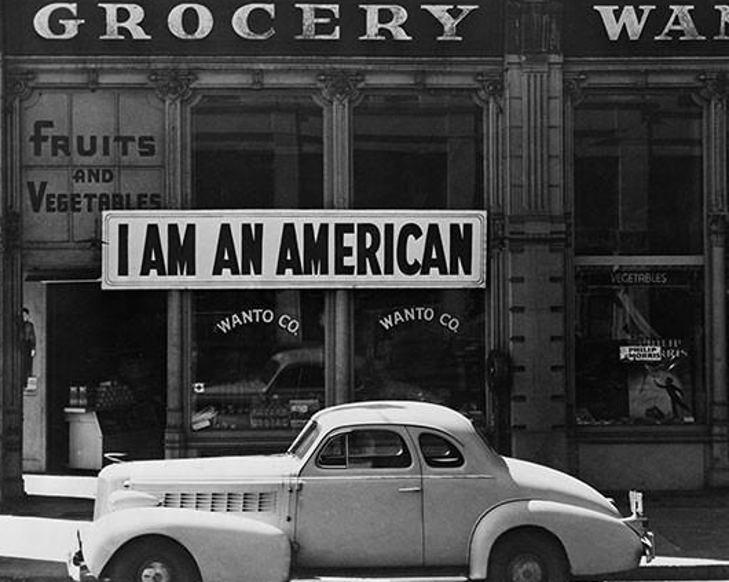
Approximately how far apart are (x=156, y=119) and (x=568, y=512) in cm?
740

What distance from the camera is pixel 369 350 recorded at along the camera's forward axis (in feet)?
45.8

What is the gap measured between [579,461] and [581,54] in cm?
491

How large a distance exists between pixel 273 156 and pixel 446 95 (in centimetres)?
222

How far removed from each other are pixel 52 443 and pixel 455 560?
26.1ft

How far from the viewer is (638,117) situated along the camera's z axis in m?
14.2

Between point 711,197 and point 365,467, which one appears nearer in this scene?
point 365,467

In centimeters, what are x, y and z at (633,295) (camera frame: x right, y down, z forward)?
(327, 5, 1414)

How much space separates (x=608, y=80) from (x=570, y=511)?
676 centimetres

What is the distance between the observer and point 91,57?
45.0ft

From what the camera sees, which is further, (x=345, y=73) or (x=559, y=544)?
(x=345, y=73)

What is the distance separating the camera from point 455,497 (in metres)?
9.06

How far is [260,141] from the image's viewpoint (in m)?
13.9

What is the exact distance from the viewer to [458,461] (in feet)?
30.2

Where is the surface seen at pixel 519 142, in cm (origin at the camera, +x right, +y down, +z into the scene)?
(186, -178, 1393)

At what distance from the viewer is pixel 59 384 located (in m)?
15.4

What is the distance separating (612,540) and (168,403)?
639 cm

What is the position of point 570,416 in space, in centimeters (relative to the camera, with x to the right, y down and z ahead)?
(248, 151, 1402)

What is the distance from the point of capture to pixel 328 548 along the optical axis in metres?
8.96

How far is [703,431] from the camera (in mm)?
14070

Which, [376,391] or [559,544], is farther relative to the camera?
[376,391]
